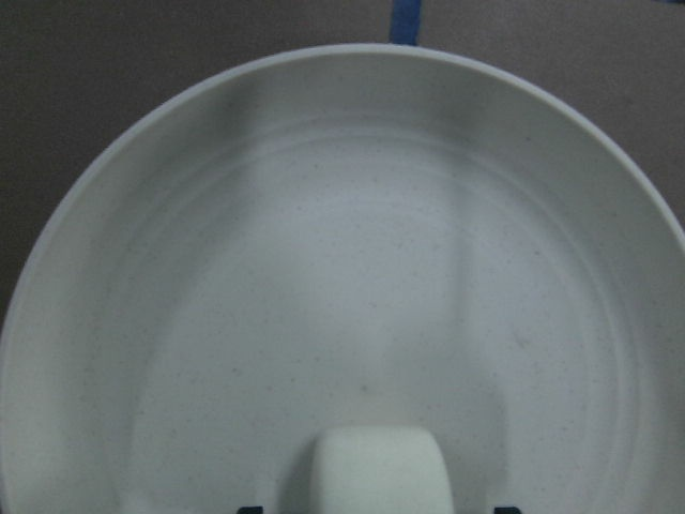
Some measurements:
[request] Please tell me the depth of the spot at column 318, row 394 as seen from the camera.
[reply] Approx. 16.1 cm.
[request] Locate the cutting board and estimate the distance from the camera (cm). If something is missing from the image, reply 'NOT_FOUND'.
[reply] NOT_FOUND
